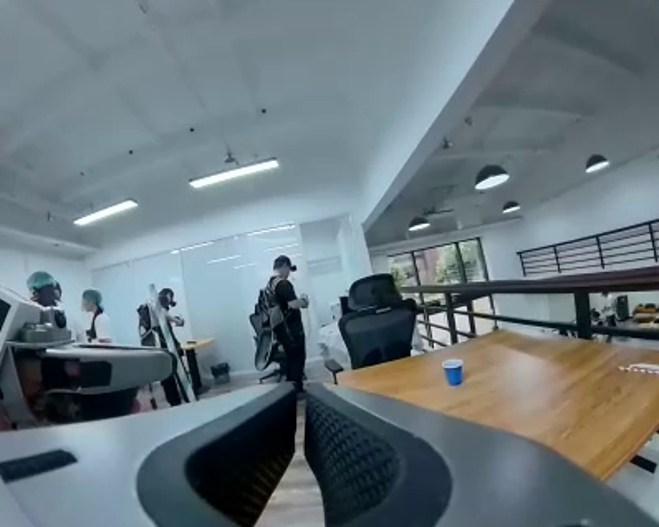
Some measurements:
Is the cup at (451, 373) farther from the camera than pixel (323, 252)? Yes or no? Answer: no
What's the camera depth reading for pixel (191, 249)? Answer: approx. 4.08m
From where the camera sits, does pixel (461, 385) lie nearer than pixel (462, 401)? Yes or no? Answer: no
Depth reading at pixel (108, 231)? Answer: approx. 3.97m
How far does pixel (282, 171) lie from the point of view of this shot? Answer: approx. 4.21m
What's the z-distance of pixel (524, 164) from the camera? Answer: approx. 5.67m
